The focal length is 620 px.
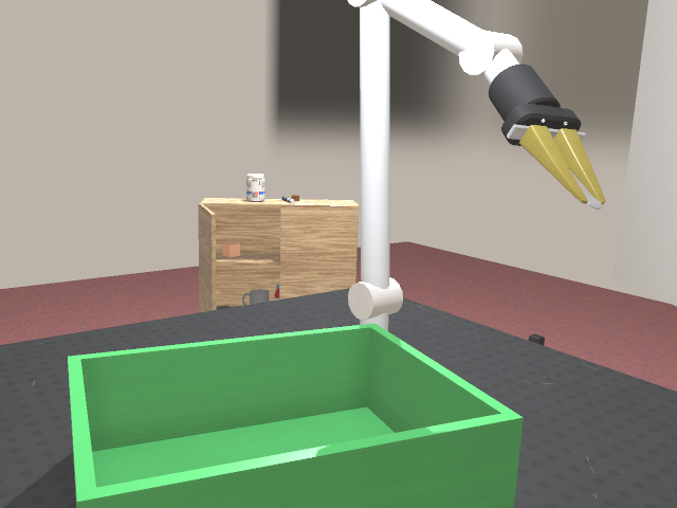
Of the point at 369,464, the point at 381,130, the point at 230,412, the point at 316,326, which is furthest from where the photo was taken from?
the point at 316,326

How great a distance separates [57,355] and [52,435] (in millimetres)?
288

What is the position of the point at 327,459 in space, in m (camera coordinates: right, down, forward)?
(-0.009, 0.172, 0.519)

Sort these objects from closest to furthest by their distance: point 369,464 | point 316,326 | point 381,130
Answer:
point 369,464 → point 381,130 → point 316,326

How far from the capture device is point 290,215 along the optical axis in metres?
2.487

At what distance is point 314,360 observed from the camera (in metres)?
0.824

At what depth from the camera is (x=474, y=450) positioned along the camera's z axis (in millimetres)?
585

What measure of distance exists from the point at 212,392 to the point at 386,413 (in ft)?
0.755

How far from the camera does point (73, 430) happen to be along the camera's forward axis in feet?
1.761

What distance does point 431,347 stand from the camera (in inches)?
44.52

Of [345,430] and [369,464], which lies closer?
[369,464]

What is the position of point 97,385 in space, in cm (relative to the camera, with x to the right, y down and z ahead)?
(-28.0, 15.3, 71.0)

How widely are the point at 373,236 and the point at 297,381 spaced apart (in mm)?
266

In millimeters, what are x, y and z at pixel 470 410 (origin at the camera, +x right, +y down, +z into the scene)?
(137, 163, 656)

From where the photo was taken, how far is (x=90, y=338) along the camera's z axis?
1105 millimetres

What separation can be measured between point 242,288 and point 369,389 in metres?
1.906

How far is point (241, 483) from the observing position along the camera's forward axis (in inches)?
19.28

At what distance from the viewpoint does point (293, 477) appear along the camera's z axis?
0.509 meters

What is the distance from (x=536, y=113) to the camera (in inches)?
29.76

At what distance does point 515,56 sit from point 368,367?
477mm

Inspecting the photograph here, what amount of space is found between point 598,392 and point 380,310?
35.2 cm
